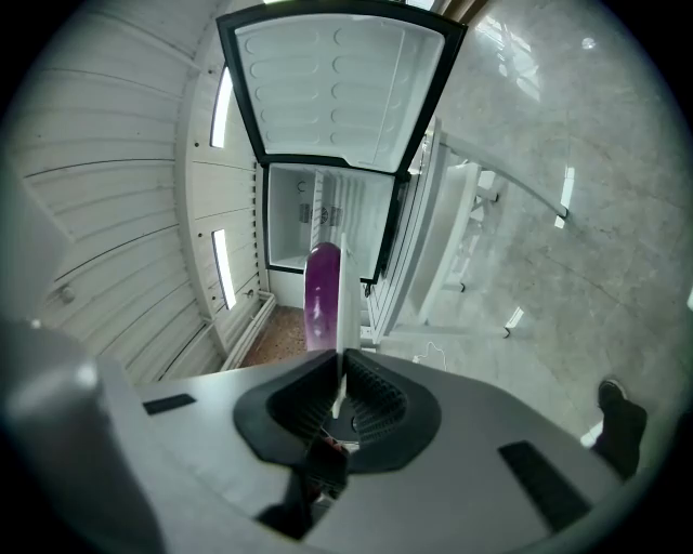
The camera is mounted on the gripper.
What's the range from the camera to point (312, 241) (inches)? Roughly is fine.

It's roughly 25 in from the lens.

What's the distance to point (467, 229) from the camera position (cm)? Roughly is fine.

It's about 113 cm away.

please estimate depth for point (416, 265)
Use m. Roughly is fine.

Approximately 0.51 m.

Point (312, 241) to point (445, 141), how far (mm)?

Close to 566 mm.

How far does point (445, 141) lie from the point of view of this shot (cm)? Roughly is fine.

About 33 cm.

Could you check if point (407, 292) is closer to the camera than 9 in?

no

